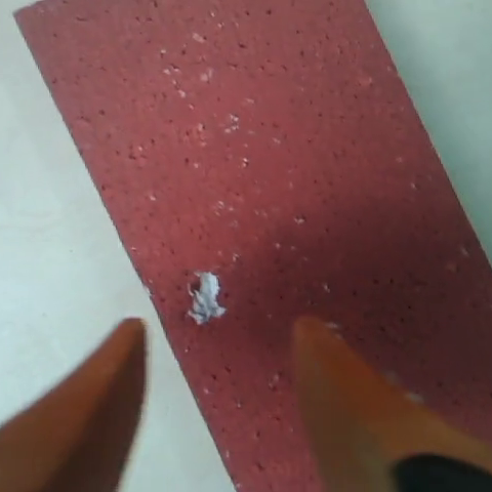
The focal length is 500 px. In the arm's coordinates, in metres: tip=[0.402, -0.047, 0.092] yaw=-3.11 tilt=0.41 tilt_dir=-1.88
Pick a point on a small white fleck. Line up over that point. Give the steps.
Small white fleck: pixel (205, 297)
Where the gripper would land: (198, 322)
Error right in the picture ~ 0.002 m
Error up in the picture ~ 0.009 m
Picture right, in the arm's axes = (cos(yaw), sin(yaw)) = (cos(-3.11), sin(-3.11)) = (-1.000, -0.032)
Picture up, in the arm's axes = (-sin(yaw), cos(yaw)) = (0.032, -1.000)
Move = error right * picture right + error up * picture up = 0.002 * (-1.000, -0.032) + 0.009 * (0.032, -1.000) = (-0.002, -0.009) m
Target = tip + move = (0.402, -0.047) + (-0.002, -0.009) = (0.400, -0.056) m
Length of the move = sqrt((-0.002)**2 + (-0.009)**2) = 0.009 m
Lined up to begin with (within 0.02 m)? 0.009 < 0.02, so yes
